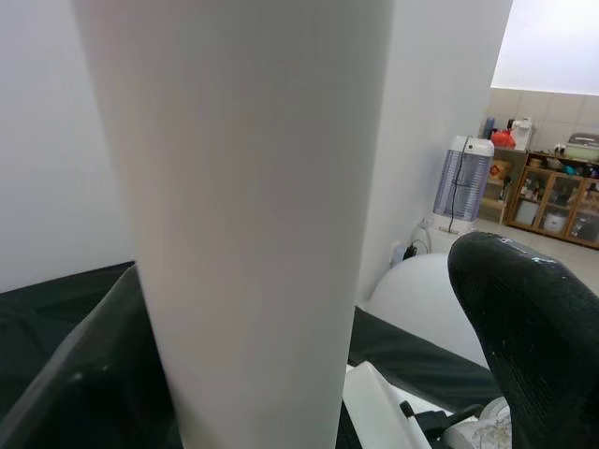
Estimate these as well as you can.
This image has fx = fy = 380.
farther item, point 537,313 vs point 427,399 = point 427,399
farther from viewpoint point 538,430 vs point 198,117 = point 538,430
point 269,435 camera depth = 6.4 centimeters
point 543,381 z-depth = 6.6 centimeters
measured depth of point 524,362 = 7.1 centimeters
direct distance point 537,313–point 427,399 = 45.6 centimeters
